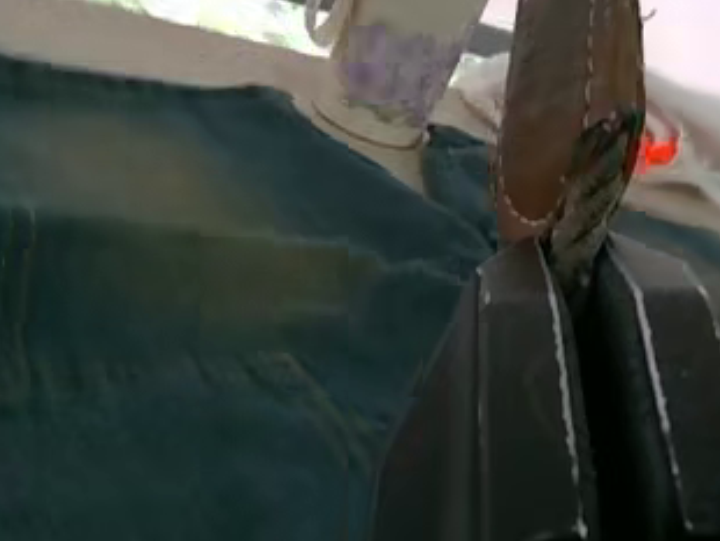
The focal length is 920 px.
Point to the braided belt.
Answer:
(572, 82)

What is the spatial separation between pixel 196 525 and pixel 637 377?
0.178 metres

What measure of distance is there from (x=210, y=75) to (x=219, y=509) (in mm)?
317

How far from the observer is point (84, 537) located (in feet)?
0.704

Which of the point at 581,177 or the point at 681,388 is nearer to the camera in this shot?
the point at 681,388

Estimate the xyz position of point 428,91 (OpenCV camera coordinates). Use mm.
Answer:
(37, -97, 500)

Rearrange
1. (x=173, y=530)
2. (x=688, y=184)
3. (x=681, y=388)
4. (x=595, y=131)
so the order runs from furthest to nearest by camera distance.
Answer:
(x=688, y=184), (x=173, y=530), (x=595, y=131), (x=681, y=388)

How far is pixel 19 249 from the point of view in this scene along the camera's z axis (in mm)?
280

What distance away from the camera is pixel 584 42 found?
0.309 ft

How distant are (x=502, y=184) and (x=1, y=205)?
21.8 centimetres

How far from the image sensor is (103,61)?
0.475 metres

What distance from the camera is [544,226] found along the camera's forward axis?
91 millimetres

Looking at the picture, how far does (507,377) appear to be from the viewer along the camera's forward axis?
0.068 m

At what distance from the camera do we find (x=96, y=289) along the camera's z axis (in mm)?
284

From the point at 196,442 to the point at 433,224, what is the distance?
17.4cm

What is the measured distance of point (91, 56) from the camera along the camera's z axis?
0.475 metres

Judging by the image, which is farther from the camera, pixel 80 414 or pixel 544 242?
pixel 80 414

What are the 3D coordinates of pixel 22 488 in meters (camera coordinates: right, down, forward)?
(-0.075, 0.049, 0.221)
